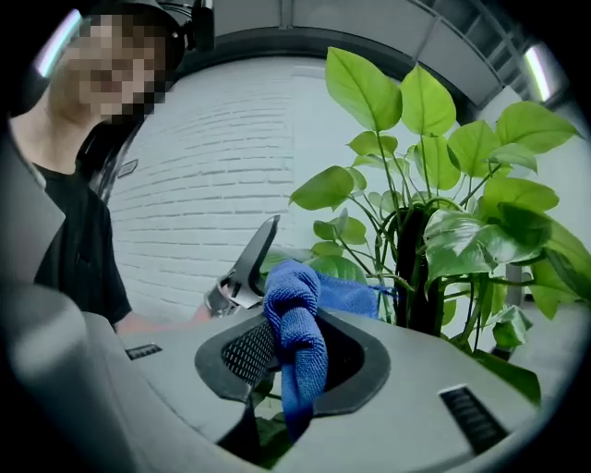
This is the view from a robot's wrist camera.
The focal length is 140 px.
### Farther one, the spot at column 309, row 171 or the spot at column 321, row 312?
spot at column 309, row 171

### What distance separates the spot at column 190, row 200 from the camera in inches? Leave out the unit.
21.6

### Camera distance of the spot at column 216, row 264 in inches? Leave out the unit.
20.1

### What is the depth value of the spot at column 202, row 267 in inches? Leave out the unit.
20.0

### What's the camera's distance to the spot at column 271, row 351 in inches? Leave out the unit.
3.2

### From the camera, how far is the spot at column 212, row 264 in inches? Leave out the unit.
20.1

### dist the spot at column 309, row 171 to the spot at column 202, row 267 in inches? Leave out the unit.
24.2

### Now find how far the spot at column 271, row 351 is from the spot at column 321, row 312. Use inches. Leave out the unit.
1.8

